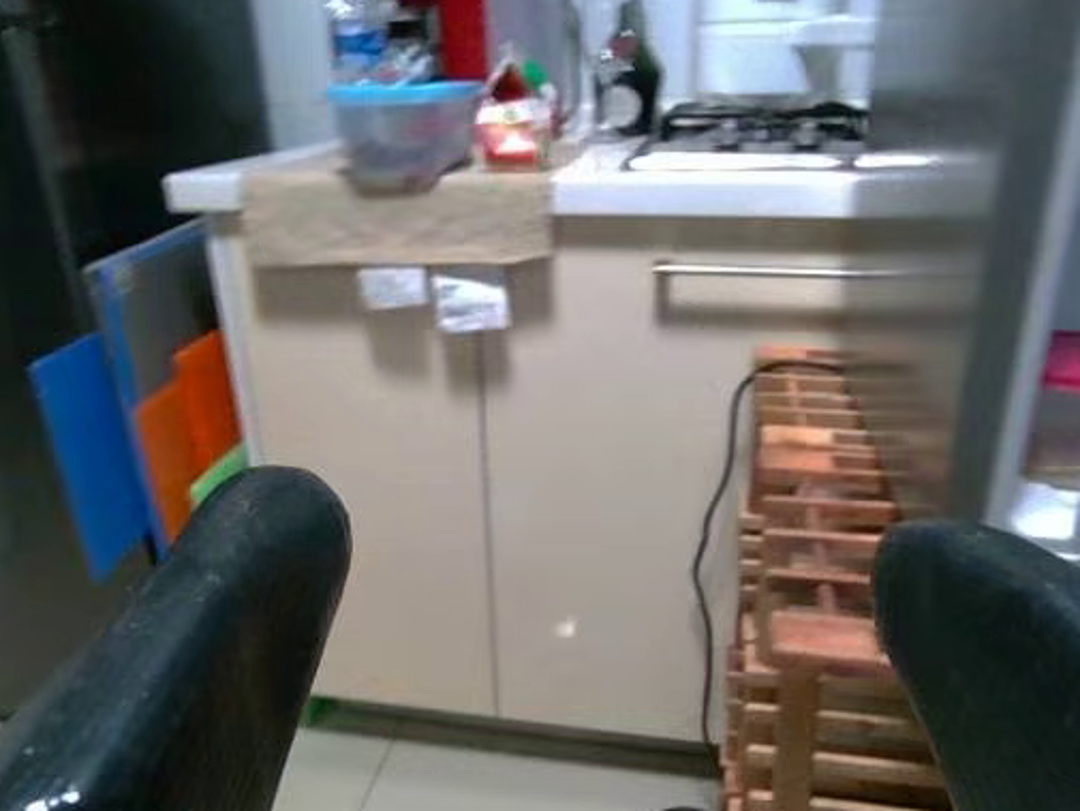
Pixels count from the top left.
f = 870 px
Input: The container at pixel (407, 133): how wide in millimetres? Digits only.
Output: 125
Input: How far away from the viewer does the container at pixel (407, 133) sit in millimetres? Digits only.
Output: 822
